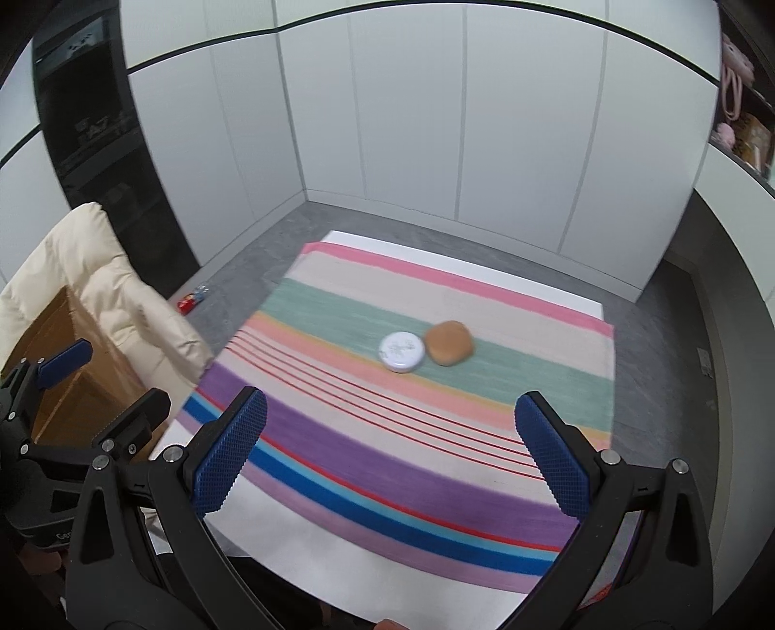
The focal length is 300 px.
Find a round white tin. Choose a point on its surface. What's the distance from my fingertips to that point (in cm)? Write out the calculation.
Where the fingertips would meet: pixel (391, 388), depth ~ 12.9 cm
Round white tin: pixel (402, 351), depth ~ 38.2 cm
Ahead = object depth - fingertip depth = 38.2 - 12.9 = 25.3 cm
Right of the fingertips ~ 1.7 cm
Down from the fingertips ~ 2.2 cm
Total distance = sqrt(ahead**2 + right**2 + down**2) = sqrt(25.3**2 + 1.7**2 + 2.2**2) = 25.5 cm
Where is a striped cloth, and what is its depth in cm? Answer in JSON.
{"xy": [387, 435], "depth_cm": 32.3}
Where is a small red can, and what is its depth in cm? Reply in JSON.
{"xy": [186, 303], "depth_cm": 108.2}
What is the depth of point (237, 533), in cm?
23.6
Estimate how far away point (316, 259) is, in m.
0.540
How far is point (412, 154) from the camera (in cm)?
113.6
